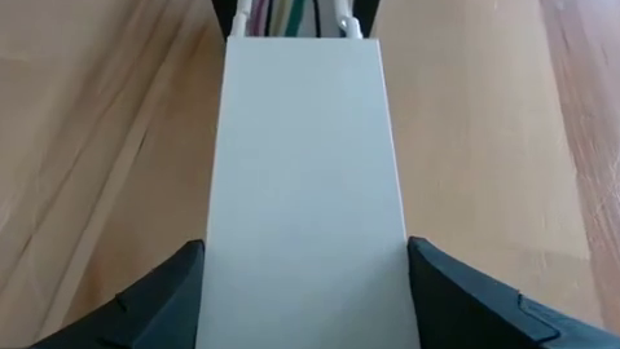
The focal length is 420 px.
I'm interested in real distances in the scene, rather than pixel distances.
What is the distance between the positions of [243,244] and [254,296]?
12 millimetres

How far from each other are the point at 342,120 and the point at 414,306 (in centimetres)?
5.1

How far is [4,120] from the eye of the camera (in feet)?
0.462

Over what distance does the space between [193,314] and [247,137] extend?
0.048 metres

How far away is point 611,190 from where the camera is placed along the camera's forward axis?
176mm

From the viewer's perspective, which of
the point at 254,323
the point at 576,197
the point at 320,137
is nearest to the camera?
the point at 254,323

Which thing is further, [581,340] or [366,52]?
[366,52]

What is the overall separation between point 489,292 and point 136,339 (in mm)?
61

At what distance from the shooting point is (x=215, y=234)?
0.317 ft

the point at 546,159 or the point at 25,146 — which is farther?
the point at 546,159

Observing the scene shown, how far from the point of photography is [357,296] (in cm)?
9.3

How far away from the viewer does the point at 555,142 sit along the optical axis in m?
0.183

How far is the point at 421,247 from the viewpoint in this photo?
9.8 centimetres

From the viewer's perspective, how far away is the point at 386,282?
9.5 centimetres

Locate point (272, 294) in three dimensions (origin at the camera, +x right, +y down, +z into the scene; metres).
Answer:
(-0.008, 0.027, 0.092)

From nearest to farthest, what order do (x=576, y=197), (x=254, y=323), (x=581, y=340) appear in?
(x=581, y=340) → (x=254, y=323) → (x=576, y=197)

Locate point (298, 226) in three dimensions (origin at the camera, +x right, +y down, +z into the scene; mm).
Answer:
(-3, 13, 100)

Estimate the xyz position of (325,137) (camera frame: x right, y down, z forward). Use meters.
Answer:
(0.004, -0.010, 0.113)

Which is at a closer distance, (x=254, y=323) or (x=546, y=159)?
(x=254, y=323)

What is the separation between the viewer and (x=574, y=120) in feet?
0.620

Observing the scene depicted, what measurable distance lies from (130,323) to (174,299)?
0.011m

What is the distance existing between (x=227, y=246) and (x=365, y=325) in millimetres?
35

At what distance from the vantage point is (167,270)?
81 mm
